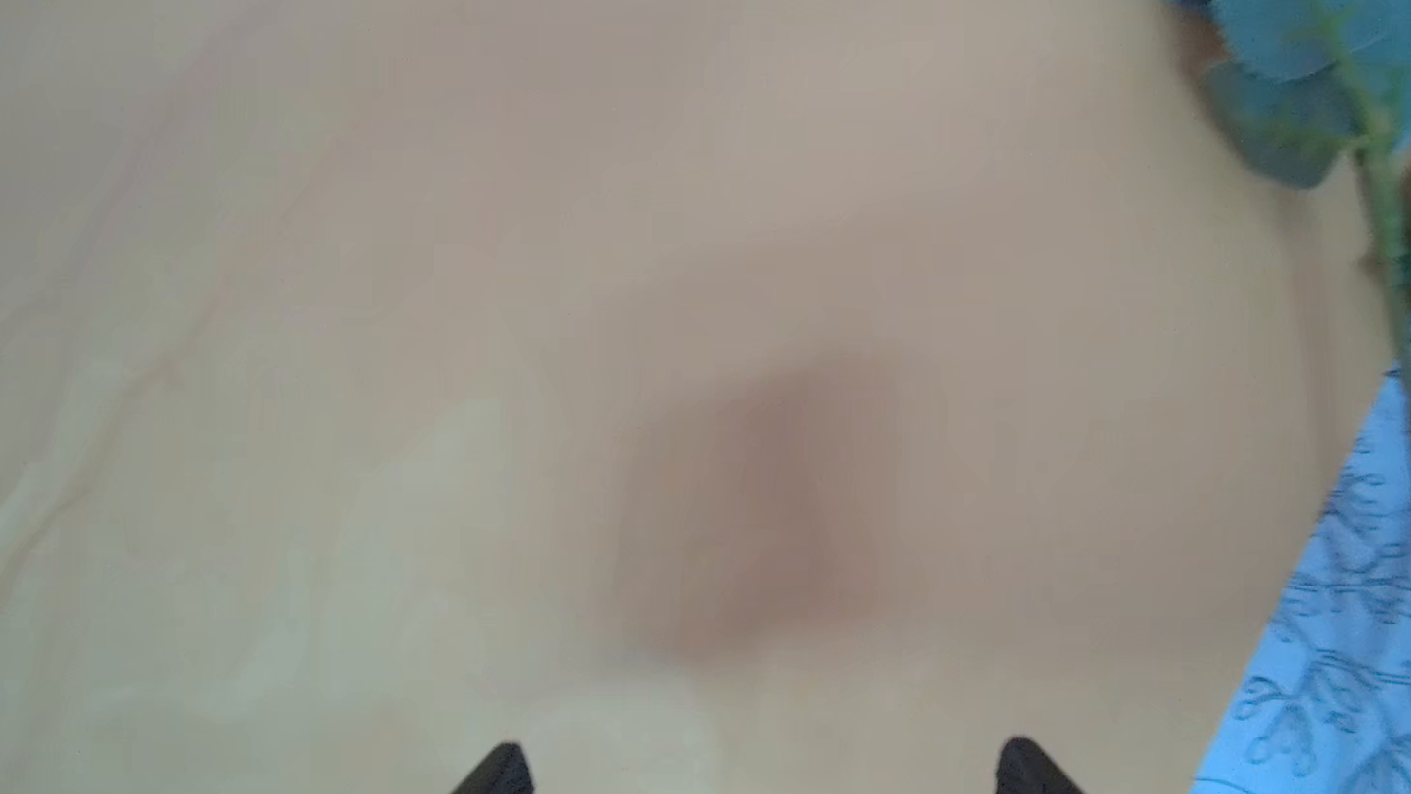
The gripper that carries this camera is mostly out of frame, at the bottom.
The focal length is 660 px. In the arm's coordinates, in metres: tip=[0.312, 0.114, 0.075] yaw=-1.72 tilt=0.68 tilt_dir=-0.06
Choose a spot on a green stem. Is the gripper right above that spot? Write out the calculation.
Green stem: pixel (1377, 161)
Where the gripper would land: (778, 693)
Gap right in the picture ≈ 0.141 m
Gap up in the picture ≈ 0.113 m
Picture right, in the arm's axes = (cos(yaw), sin(yaw)) = (cos(-1.72), sin(-1.72)) = (-0.149, -0.989)
Picture up, in the arm's axes = (-sin(yaw), cos(yaw)) = (0.989, -0.149)
Move = gap right * picture right + gap up * picture up = 0.141 * (-0.149, -0.989) + 0.113 * (0.989, -0.149) = (0.091, -0.156) m
Target = tip + move = (0.312, 0.114) + (0.091, -0.156) = (0.403, -0.042) m
Distance to move = sqrt(0.091^2 + (-0.156)^2) = 0.181 m
Lined up (within 0.02 m)? 0.181 >= 0.02, so no
